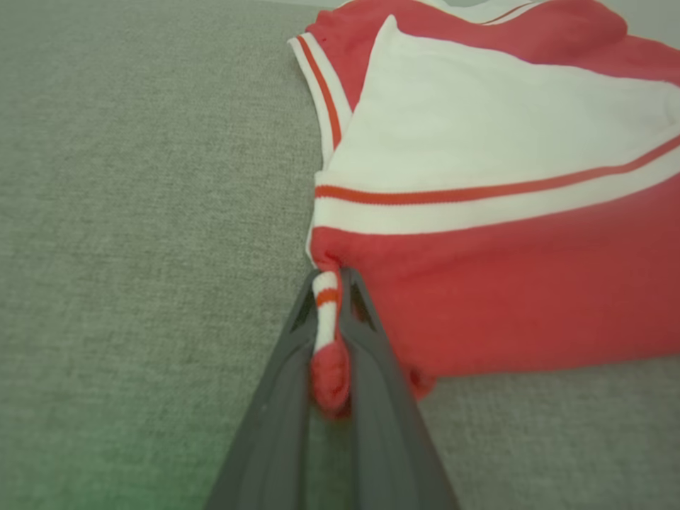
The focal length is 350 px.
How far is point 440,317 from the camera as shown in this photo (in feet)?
0.319

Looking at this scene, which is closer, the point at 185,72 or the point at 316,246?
the point at 316,246

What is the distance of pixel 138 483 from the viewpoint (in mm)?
71

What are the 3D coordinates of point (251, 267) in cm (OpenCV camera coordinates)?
(-2.6, 0.4, 10.1)

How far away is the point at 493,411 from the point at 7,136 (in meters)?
0.187

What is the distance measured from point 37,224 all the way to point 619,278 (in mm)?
182

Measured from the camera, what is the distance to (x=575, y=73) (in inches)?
6.92

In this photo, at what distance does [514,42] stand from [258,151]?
15.9cm

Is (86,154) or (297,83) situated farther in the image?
(297,83)

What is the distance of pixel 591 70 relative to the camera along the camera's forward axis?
179 millimetres

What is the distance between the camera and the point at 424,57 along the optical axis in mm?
171

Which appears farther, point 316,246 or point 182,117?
point 182,117

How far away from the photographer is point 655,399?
9.4 cm

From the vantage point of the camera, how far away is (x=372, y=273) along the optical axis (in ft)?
0.336

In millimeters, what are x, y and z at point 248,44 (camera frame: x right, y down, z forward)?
(-46, -107, 175)

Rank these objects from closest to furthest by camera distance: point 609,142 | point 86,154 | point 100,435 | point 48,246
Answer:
point 100,435, point 48,246, point 86,154, point 609,142

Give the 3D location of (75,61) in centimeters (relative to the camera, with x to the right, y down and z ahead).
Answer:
(-12.2, -9.0, 15.3)

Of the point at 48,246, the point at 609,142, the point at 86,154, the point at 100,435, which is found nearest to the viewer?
the point at 100,435

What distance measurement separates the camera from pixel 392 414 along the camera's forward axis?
0.204 feet

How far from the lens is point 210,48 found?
0.170 metres

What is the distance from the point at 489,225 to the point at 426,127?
5.2 centimetres

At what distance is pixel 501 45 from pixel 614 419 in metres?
0.183

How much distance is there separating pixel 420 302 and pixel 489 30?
181 mm
